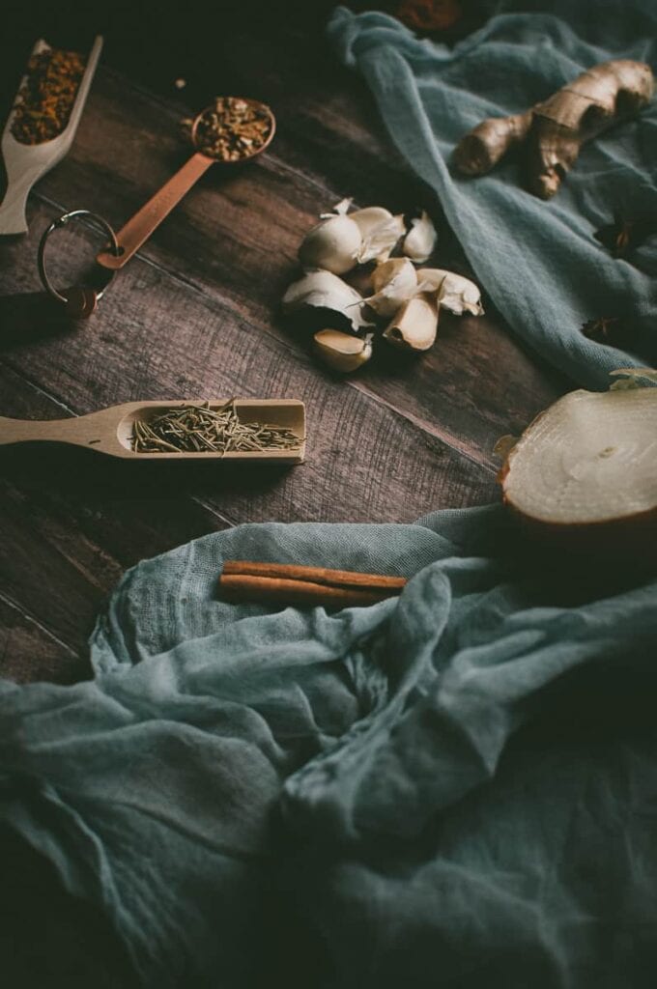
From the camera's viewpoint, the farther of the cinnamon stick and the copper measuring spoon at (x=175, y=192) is the copper measuring spoon.
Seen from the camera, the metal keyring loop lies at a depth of 53.4 cm.
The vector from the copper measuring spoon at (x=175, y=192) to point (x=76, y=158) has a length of 5.7 cm.
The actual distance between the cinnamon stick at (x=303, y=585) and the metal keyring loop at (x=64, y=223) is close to 20.1 cm.
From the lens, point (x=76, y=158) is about 57.1 cm away.
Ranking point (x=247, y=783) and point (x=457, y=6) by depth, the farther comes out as point (x=457, y=6).
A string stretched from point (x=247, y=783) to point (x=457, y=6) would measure 40.3 cm.
